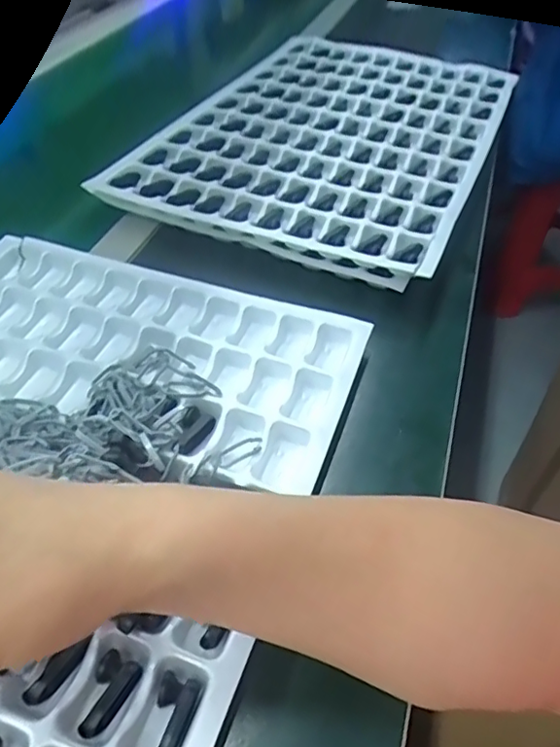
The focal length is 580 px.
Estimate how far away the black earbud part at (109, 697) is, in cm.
27.2
